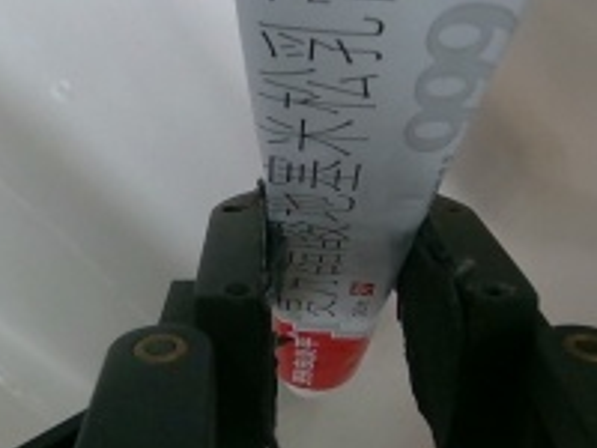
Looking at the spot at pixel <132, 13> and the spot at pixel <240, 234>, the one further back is the spot at pixel <132, 13>.
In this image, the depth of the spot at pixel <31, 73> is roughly 16.6 cm.
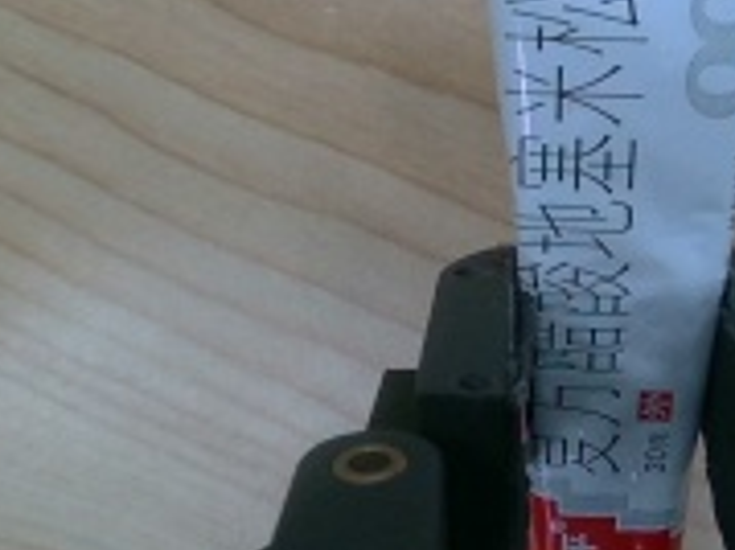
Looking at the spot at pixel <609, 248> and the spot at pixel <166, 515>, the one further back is the spot at pixel <166, 515>.
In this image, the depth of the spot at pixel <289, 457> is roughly 13.9 cm.
